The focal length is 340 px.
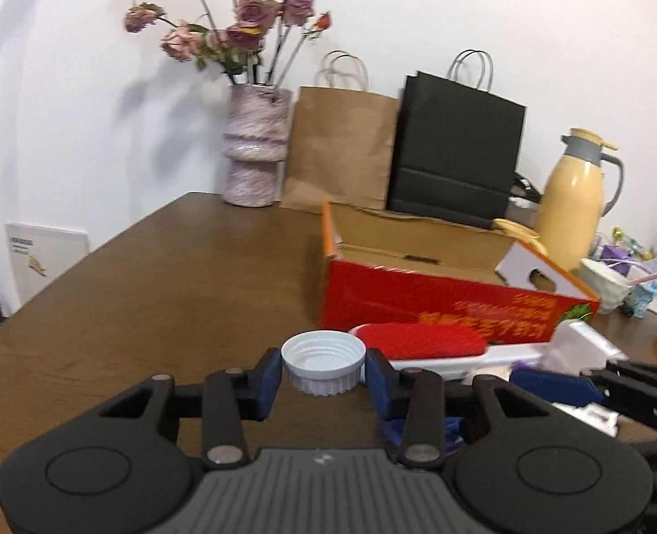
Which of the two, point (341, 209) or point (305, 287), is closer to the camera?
point (305, 287)

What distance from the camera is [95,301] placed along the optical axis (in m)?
0.270

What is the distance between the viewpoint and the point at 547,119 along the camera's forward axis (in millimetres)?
651

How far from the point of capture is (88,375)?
18.9cm

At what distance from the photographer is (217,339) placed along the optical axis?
263 mm

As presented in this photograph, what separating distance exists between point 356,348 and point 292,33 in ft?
2.322

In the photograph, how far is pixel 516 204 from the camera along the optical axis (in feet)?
2.071

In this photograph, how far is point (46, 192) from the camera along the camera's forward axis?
71.3cm

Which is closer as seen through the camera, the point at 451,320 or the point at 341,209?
the point at 451,320

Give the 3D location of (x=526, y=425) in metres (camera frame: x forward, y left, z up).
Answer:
(0.061, -0.046, -0.036)

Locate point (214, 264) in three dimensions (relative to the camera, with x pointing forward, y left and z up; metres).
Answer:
(0.388, 0.136, 0.004)

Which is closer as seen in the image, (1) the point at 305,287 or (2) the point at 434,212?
(1) the point at 305,287

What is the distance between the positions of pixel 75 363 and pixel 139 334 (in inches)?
2.54

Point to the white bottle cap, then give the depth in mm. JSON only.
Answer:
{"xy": [324, 367], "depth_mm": 137}

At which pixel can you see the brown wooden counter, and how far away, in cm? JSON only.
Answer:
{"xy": [156, 279], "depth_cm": 33.1}

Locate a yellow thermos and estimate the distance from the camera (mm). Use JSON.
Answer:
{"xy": [572, 207], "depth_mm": 513}

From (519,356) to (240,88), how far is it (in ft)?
1.961

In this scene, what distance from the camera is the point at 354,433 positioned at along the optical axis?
19.7 cm

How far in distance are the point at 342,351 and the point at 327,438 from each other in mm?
83

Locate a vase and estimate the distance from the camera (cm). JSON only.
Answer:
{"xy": [256, 147], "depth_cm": 58.5}

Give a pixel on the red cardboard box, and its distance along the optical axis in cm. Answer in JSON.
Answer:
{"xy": [440, 297], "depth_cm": 28.4}

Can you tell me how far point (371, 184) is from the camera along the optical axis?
65.1 centimetres
